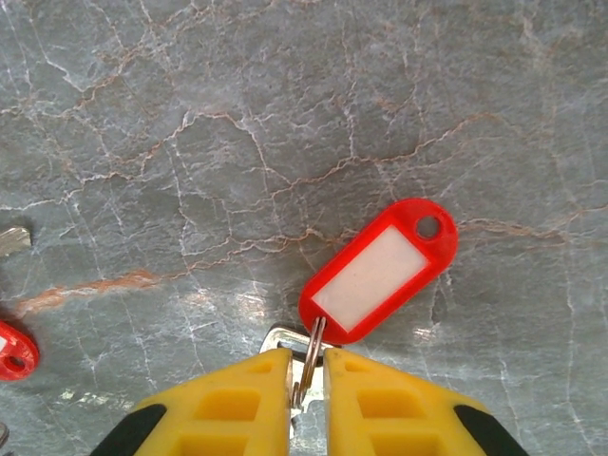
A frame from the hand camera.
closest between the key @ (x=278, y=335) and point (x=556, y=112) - point (x=556, y=112)
